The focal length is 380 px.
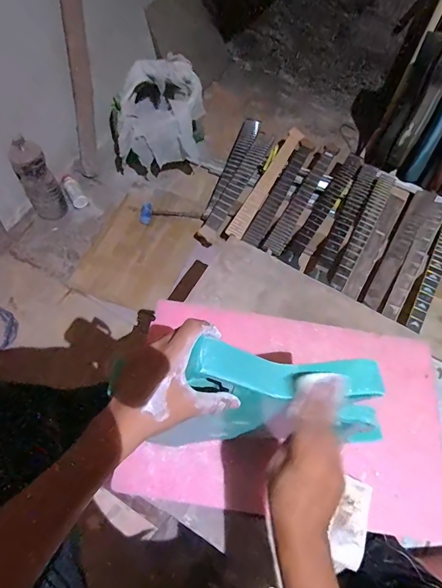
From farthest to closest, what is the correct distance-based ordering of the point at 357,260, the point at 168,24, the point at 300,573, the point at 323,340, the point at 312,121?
1. the point at 312,121
2. the point at 168,24
3. the point at 357,260
4. the point at 323,340
5. the point at 300,573

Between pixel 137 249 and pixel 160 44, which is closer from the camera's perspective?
pixel 137 249

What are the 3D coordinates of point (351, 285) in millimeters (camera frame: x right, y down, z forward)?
(402, -25, 1166)

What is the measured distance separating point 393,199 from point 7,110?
4.136ft

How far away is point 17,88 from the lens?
1.13 meters

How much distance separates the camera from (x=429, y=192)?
4.250ft

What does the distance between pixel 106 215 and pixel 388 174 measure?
3.320 ft

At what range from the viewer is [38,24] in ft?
3.55

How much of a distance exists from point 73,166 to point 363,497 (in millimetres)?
1343

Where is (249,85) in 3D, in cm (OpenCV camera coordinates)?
(12.2, -90.5, 163.9)

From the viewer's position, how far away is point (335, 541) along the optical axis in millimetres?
541

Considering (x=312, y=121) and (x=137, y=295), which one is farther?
(x=312, y=121)

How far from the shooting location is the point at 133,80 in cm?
118.7

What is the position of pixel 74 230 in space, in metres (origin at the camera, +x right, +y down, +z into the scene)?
(-0.494, -0.214, 1.280)

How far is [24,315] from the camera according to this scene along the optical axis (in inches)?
44.78

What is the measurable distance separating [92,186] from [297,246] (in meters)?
0.77

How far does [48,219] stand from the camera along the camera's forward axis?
4.224 feet

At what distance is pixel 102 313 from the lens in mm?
1173

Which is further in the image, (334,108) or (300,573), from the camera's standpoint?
(334,108)

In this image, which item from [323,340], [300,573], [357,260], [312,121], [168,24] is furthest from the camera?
[312,121]

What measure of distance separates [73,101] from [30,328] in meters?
0.77

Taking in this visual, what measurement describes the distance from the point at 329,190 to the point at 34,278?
1.02 m

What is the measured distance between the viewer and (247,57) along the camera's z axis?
1.61 m
